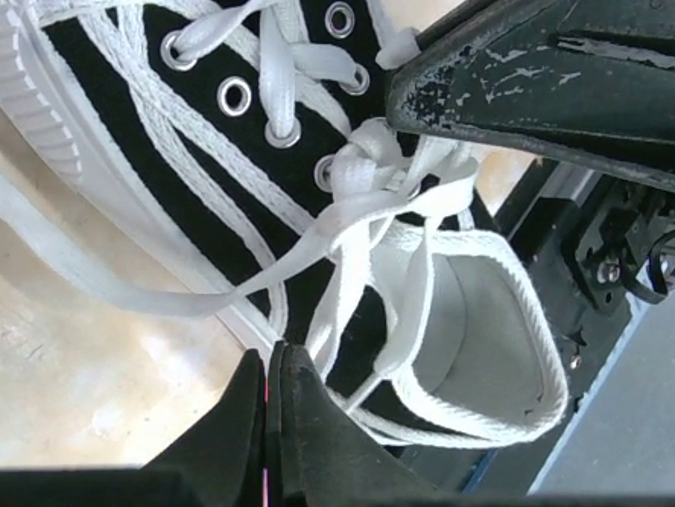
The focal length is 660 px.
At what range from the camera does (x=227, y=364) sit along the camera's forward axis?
0.231 meters

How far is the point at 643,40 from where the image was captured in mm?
132

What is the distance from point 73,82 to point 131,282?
0.071 metres

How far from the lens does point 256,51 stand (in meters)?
0.152

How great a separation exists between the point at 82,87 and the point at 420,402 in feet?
0.389

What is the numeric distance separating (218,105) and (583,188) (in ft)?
0.854

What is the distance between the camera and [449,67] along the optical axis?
0.451ft

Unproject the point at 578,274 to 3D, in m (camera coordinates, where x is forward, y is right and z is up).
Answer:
(0.365, 0.128, -0.012)

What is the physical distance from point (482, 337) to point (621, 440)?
11.44 inches

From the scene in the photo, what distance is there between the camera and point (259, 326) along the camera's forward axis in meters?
0.189

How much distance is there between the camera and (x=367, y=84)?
169mm

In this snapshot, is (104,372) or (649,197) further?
(649,197)

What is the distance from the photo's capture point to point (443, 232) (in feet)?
0.583

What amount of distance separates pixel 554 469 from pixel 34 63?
37.5 cm

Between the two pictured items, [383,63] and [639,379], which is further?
[639,379]

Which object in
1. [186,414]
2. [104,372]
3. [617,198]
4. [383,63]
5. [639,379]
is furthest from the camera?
[639,379]

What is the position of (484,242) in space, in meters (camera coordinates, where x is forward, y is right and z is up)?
(0.188, 0.040, 0.003)

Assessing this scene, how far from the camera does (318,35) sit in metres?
0.162

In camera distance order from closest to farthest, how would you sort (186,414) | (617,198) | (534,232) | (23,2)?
(23,2)
(186,414)
(534,232)
(617,198)

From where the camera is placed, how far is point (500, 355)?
8.79 inches

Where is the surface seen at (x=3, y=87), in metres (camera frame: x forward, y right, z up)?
(0.149, -0.078, 0.039)

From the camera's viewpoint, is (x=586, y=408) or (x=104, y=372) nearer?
(x=104, y=372)

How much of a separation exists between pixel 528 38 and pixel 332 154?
0.049m
